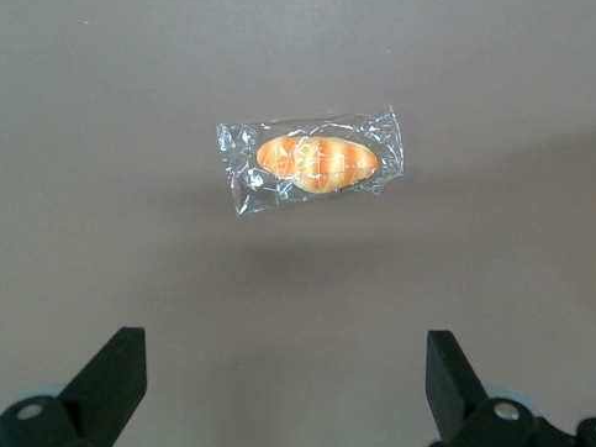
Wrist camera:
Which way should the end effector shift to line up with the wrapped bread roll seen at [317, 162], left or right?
The wrapped bread roll seen at [317, 162]? right.
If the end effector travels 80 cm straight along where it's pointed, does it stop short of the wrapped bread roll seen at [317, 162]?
no
